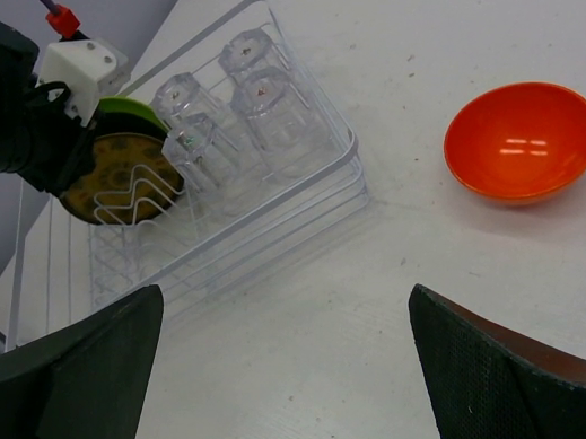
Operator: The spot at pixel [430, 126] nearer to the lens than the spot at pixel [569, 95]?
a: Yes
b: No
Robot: b: No
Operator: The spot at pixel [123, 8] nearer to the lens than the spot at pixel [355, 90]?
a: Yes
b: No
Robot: b: No
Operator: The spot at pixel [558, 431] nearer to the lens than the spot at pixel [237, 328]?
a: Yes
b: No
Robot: a: Yes
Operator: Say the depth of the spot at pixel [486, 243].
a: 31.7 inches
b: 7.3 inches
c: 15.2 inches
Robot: c: 15.2 inches
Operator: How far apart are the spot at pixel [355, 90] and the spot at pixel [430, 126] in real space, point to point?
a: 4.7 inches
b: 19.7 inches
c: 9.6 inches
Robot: a: 4.7 inches
